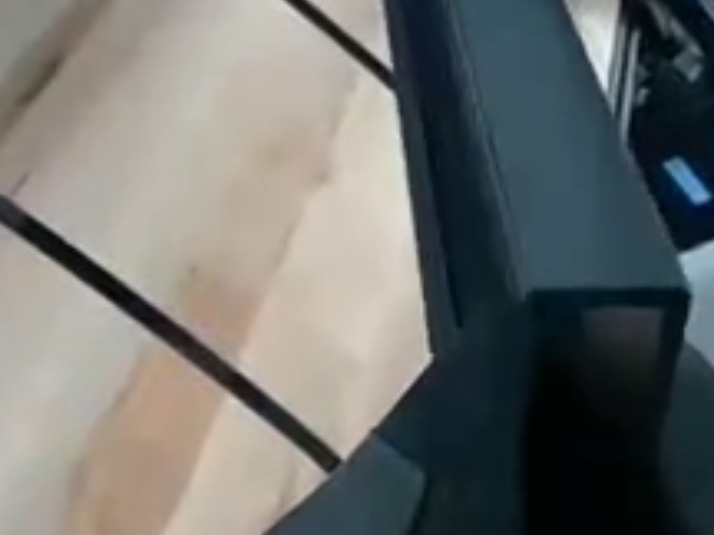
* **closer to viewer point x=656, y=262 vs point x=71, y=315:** point x=656, y=262
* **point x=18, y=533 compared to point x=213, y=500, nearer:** point x=18, y=533
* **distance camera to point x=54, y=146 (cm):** 30
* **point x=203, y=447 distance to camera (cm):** 30
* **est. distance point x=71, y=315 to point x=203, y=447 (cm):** 5
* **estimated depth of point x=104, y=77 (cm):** 32
